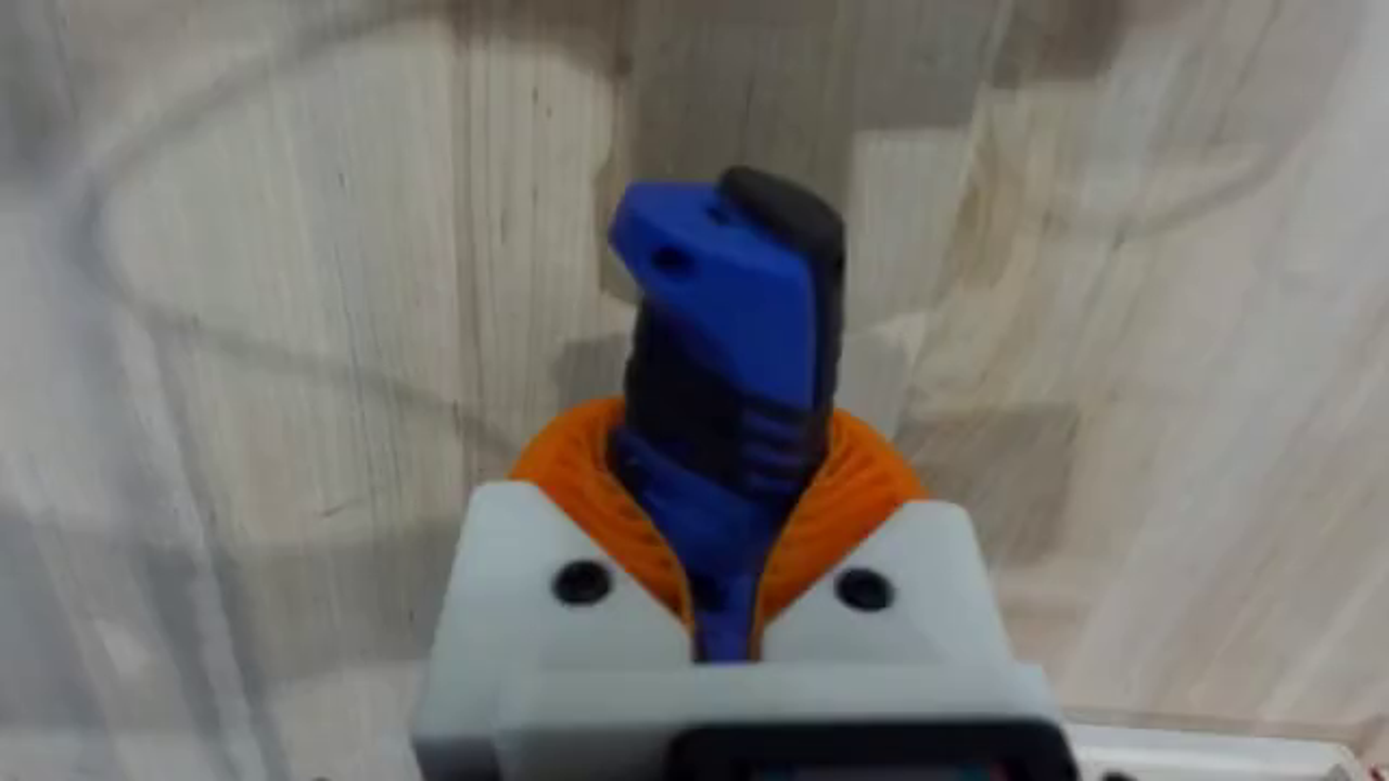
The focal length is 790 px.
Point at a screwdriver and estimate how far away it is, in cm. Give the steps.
Position in the image: (728, 326)
Endpoints: (628, 414), (830, 414)
Size in pixels = 830 - 628 = 202 px
Real size: about 4.3 cm
Distance from the camera = focal length * real size / size in pixels = 790 * 4.3 / 202 = 16.8 cm
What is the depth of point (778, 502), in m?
0.171
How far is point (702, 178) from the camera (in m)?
0.216
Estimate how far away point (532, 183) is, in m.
0.216
